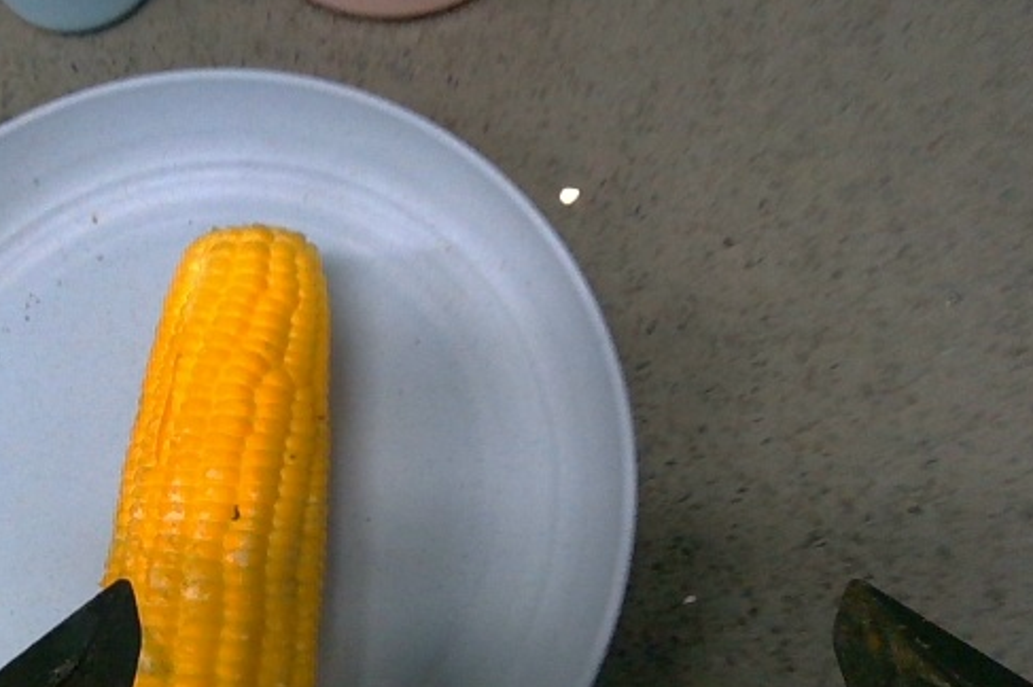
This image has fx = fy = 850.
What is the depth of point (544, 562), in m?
0.211
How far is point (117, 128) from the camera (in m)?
0.240
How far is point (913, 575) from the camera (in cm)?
21.5
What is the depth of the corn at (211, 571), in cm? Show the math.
Actual size: about 4.6 cm
Opposite edges: (108, 563), (321, 581)
Apparent size = sqrt((321 - 108)^2 + (581 - 563)^2) = 214 px
Distance from the camera = focal length * actual size / apparent size = 850 * 4.6 / 214 = 18.3 cm
